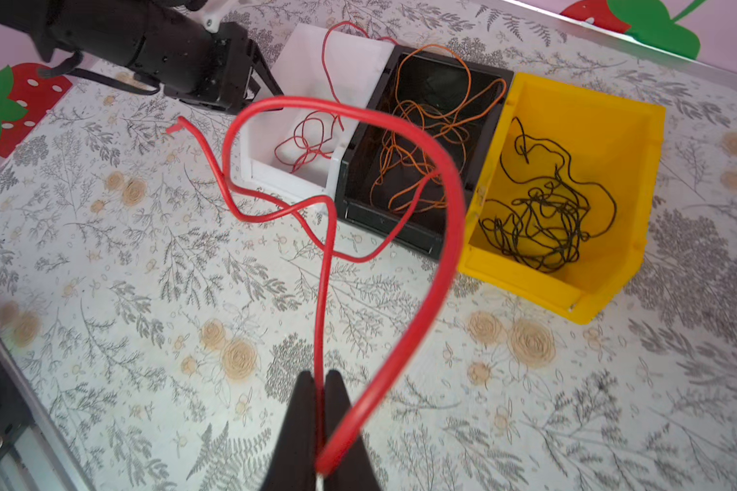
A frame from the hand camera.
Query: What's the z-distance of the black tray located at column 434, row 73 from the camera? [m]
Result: From the viewpoint of this photo, the black tray located at column 434, row 73 is 0.348 m away.
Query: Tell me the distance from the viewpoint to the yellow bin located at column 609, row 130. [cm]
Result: Relative to the camera, the yellow bin located at column 609, row 130 sits at a depth of 30.3 cm.
